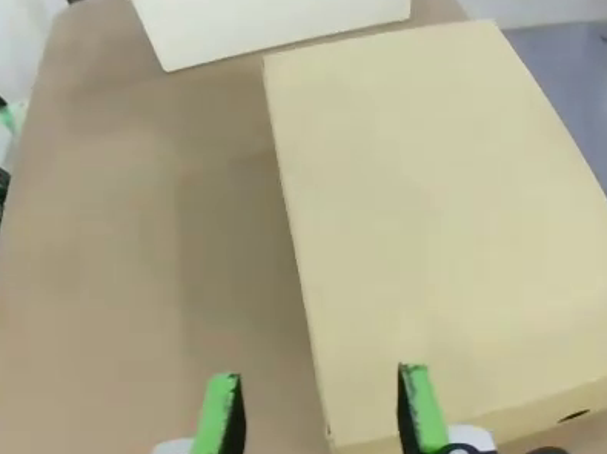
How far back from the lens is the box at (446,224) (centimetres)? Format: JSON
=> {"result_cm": 34.9}
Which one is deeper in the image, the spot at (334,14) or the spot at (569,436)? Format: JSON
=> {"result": "spot at (334,14)"}
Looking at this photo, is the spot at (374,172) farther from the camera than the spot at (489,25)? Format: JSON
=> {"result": false}
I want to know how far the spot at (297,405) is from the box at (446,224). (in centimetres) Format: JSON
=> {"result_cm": 18.0}
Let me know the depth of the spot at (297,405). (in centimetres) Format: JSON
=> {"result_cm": 41.3}
